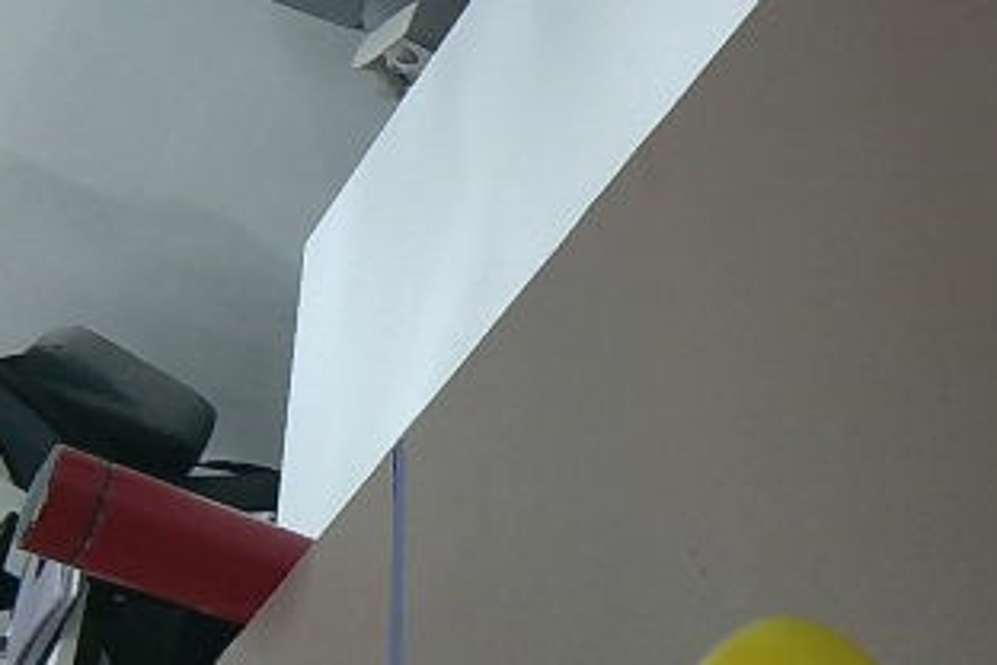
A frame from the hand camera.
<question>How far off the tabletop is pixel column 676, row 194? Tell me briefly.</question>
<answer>Measured up from the tabletop, pixel column 676, row 194 is at 0.0 centimeters.</answer>
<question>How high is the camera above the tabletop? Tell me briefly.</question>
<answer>The lens's height over the tabletop is 26.1 centimeters.</answer>
